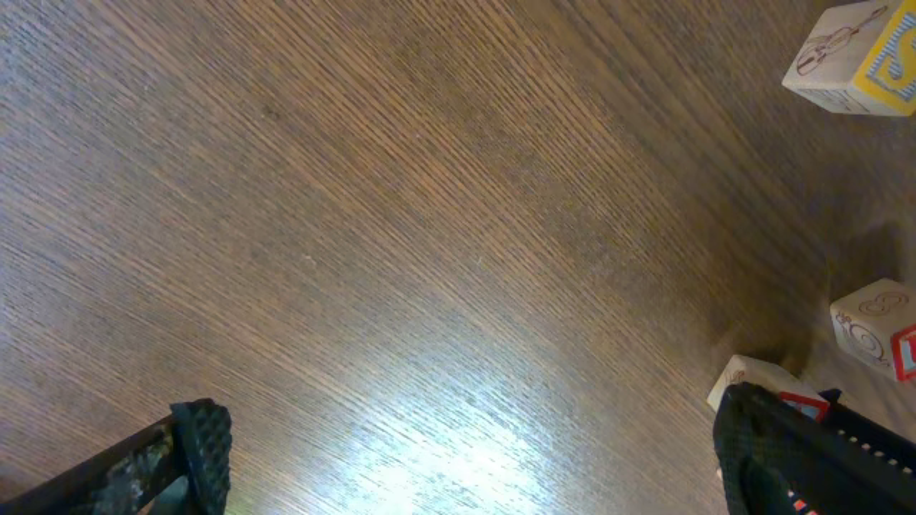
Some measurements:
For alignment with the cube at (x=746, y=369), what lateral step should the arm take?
right by 0.144 meters
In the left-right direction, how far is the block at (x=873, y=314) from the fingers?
right by 0.191 meters
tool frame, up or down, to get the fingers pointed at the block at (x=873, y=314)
down
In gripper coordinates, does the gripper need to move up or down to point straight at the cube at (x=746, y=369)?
down
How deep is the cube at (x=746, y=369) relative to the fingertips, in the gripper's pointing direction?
0.112 meters
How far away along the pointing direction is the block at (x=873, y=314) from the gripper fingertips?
0.109 meters
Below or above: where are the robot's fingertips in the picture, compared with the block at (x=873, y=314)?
below
